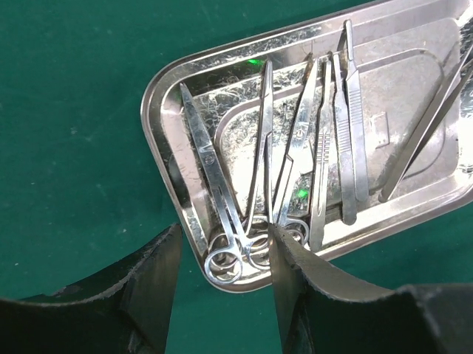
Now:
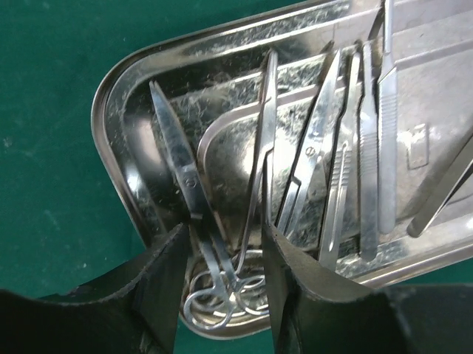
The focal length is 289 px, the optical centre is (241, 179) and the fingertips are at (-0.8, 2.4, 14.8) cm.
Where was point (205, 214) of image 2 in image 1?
[221, 185]
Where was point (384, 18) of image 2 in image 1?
[346, 35]
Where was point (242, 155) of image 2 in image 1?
[248, 137]
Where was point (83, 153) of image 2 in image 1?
[128, 138]
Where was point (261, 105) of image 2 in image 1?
[262, 100]
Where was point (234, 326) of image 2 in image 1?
[244, 283]
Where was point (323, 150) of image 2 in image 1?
[309, 133]
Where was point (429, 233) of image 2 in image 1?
[397, 200]
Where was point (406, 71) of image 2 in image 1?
[366, 73]
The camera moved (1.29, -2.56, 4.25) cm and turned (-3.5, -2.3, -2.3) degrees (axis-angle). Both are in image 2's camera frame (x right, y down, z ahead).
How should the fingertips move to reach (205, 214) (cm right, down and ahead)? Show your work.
In image 1: (221, 185)
Lens distortion: small
Corrected for the turn = (221, 185) rotated by (3.5, 2.3, 2.3) degrees = (233, 167)
Parallax in y = 167 - 214 = -47 px
Pixels from centre = 167 - 179 = -12 px
Depth = (focal length * move down - pixels from centre * move ahead) / parallax = (289 * (-2.56) - (-12) * 4.25) / (-47) = (-739.84 - (-51)) / (-47) = -688.84 / (-47) = 14.7 cm
Right of the camera = (x - centre x) * depth / focal length = (205 - 241) * 14.7 / 289 = -1.8 cm
Down from the camera = (y - centre y) * depth / focal length = (214 - 179) * 14.7 / 289 = 1.8 cm
From the fingertips = (right, down, depth) - fingertips = (-1.8, 1.8, 14.7) - (-0.8, 2.4, 14.8) = (-1.0, -0.6, -0.1) cm
If I closed now, would that point be between the fingertips? yes
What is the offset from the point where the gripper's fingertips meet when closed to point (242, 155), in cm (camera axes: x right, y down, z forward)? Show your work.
In image 1: (248, 137)
Lens distortion: small
Corrected for the turn = (248, 137) rotated by (3.5, 2.3, 2.3) degrees = (262, 119)
Parallax in y = 119 - 155 = -36 px
Pixels from centre = 119 - 179 = -60 px
Depth = (focal length * move down - pixels from centre * move ahead) / parallax = (289 * (-2.56) - (-60) * 4.25) / (-36) = (-739.84 - (-255)) / (-36) = -484.84 / (-36) = 13.5 cm
Right of the camera = (x - centre x) * depth / focal length = (242 - 241) * 13.5 / 289 = 0.0 cm
Down from the camera = (y - centre y) * depth / focal length = (155 - 179) * 13.5 / 289 = -1.1 cm
From the fingertips = (right, down, depth) - fingertips = (0.0, -1.1, 13.5) - (-0.8, 2.4, 14.8) = (0.8, -3.5, -1.3) cm
If I closed now, would that point be between the fingertips? no
